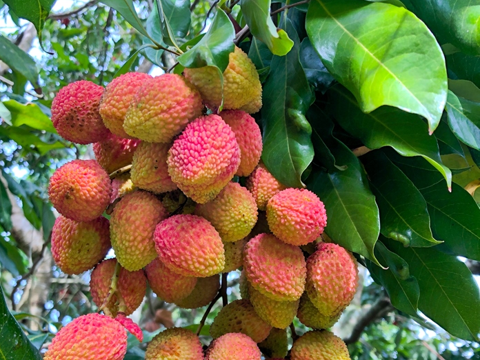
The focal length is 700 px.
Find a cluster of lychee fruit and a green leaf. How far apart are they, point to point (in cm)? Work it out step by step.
Cluster of lychee fruit: at (180, 252), depth: about 28.6 cm
Green leaf: at (379, 54), depth: about 26.1 cm
Difference across the image: about 10.5 cm
Depth difference = 28.6 - 26.1 = 2.5 cm
Distance = sqrt(difference across the image^2 + depth difference^2) = sqrt(10.5^2 + 2.5^2) = 10.8 cm
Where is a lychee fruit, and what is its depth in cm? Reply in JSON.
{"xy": [85, 351], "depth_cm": 28.4}
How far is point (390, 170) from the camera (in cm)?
31.4
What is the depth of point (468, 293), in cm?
32.0
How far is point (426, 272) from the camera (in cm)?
32.8
